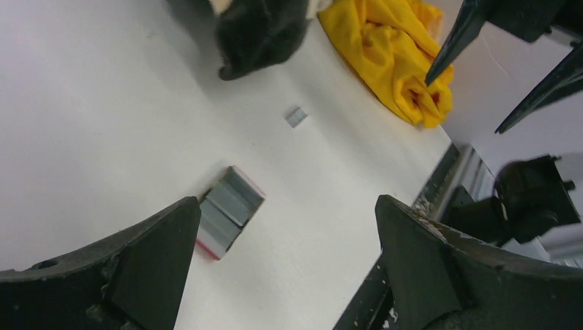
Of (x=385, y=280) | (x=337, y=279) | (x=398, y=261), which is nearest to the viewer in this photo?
(x=398, y=261)

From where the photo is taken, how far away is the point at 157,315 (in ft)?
0.33

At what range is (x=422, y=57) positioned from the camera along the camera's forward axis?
0.53 metres

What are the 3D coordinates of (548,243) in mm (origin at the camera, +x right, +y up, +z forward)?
(543, -166, 660)

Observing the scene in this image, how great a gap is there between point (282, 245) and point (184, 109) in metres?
0.14

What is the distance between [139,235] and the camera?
0.09 m

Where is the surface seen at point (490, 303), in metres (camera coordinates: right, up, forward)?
(0.041, -0.029, 0.065)

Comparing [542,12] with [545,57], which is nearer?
[542,12]

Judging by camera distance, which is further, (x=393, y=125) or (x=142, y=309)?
(x=393, y=125)

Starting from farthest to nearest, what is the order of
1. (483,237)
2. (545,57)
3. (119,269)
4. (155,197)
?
(545,57) > (483,237) > (155,197) > (119,269)

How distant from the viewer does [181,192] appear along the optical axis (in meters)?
0.24

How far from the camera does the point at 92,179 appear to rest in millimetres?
202

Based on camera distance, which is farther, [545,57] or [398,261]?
[545,57]

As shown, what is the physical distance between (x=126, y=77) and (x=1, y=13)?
0.273 feet

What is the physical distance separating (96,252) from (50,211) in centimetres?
13.3

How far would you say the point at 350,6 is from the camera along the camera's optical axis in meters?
0.50

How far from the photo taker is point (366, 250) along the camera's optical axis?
335 millimetres

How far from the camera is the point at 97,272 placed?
0.07 meters

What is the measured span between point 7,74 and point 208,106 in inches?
5.45

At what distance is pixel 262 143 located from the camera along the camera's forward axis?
1.021ft

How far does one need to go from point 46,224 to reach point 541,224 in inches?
19.19

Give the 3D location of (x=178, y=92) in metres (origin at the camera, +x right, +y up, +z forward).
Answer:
(-0.100, 0.063, 0.276)

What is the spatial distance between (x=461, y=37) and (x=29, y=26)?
30.7 cm
